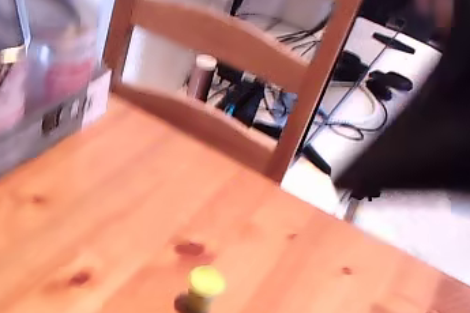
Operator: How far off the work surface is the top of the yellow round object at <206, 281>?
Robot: 1.3 inches.
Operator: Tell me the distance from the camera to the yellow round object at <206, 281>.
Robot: 19.7 inches.
